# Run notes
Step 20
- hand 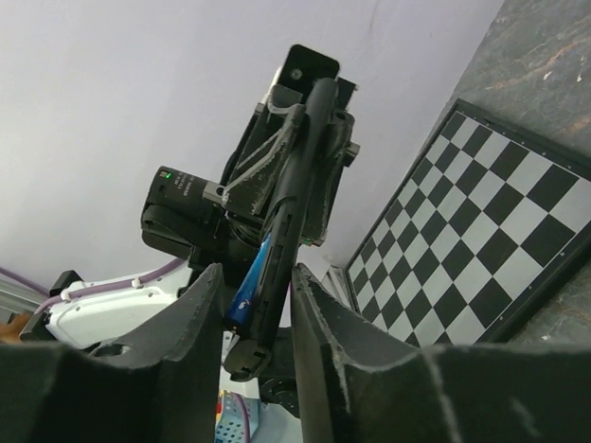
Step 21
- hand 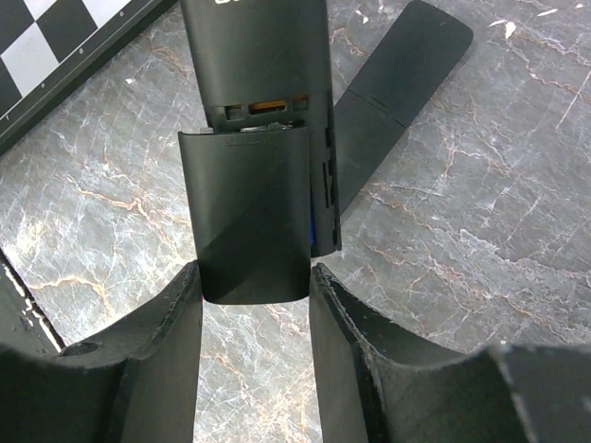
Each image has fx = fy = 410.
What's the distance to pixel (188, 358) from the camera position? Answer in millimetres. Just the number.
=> 100
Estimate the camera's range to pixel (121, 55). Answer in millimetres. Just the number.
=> 262
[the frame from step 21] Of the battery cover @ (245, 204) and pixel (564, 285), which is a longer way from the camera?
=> pixel (564, 285)
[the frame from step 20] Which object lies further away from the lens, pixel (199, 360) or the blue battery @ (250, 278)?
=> blue battery @ (250, 278)
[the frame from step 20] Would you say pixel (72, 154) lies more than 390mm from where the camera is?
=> yes
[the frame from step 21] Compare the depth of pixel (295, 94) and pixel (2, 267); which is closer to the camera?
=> pixel (295, 94)
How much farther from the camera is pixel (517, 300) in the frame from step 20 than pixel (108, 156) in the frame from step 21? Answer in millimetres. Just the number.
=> 86
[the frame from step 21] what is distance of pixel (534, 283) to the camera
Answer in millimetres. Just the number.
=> 214
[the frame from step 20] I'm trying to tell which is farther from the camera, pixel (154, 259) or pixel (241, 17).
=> pixel (154, 259)
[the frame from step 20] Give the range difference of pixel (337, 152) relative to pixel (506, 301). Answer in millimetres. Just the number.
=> -179
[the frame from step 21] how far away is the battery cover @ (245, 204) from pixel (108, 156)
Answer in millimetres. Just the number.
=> 182
